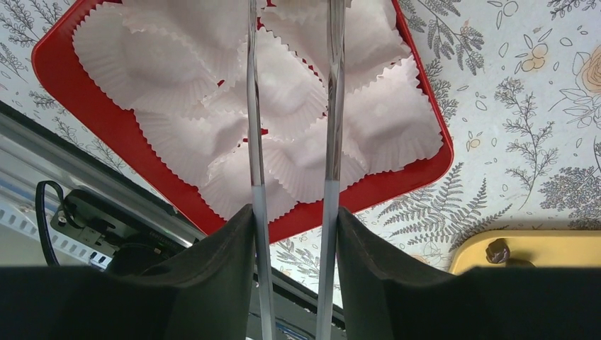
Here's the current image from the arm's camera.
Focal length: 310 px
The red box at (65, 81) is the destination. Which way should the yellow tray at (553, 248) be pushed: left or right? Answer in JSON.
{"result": "left"}
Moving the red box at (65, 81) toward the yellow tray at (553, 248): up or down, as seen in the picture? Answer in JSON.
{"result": "down"}
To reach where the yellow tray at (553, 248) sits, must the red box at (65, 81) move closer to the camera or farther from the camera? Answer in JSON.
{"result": "farther"}
